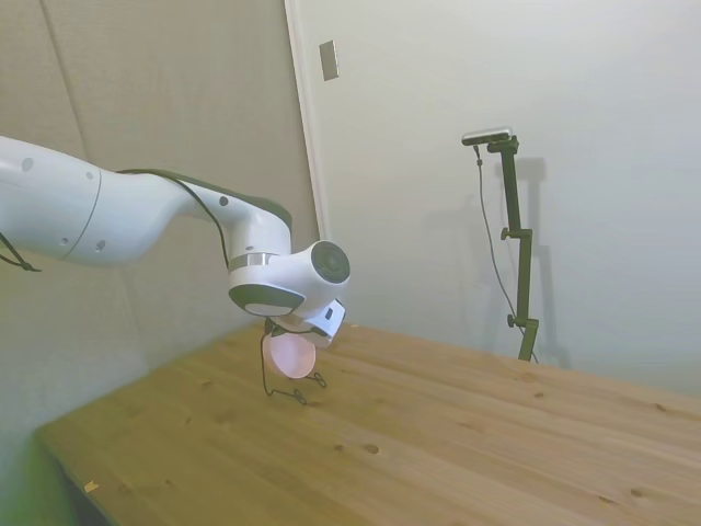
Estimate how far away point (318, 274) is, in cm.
61.4
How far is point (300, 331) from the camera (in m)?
0.809
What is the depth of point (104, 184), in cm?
45.3
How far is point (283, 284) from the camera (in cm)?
61.9
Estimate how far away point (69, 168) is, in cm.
43.0
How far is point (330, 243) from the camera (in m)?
0.649
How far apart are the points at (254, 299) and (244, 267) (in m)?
0.048
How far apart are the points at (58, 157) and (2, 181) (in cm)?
5.8
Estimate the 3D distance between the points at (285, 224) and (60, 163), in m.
0.314
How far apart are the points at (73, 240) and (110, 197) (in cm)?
5.6
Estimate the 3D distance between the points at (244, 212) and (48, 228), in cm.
26.8
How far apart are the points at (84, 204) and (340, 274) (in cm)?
33.0
